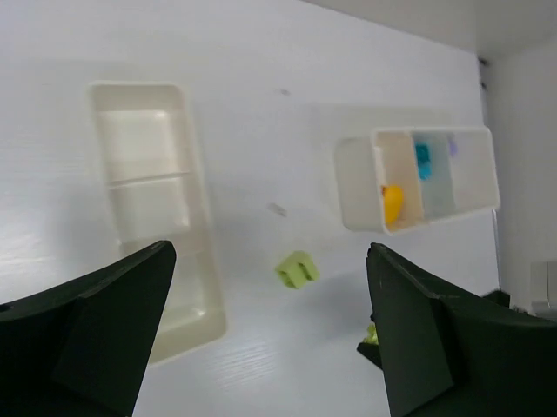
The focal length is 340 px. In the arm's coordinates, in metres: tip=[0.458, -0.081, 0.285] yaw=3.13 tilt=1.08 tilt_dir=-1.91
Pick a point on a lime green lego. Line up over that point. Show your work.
Lime green lego: at (297, 269)
Where the gripper would land: (148, 248)
Offset right in the image ≈ 0.178 m
Offset up in the image ≈ -0.026 m
Image right, in the arm's axes = (cos(yaw), sin(yaw)) = (cos(3.13), sin(3.13)) = (-1.000, 0.012)
Image up, in the arm's axes = (-sin(yaw), cos(yaw)) = (-0.012, -1.000)
Move = offset right * image right + offset up * image up = 0.178 * (-1.000, 0.012) + (-0.026) * (-0.012, -1.000) = (-0.178, 0.028) m
New position = tip + move = (0.458, -0.081) + (-0.178, 0.028) = (0.280, -0.053) m
Distance to move = sqrt((-0.178)^2 + 0.028^2) = 0.180 m
Already lined up (within 0.02 m)? 0.180 >= 0.02, so no
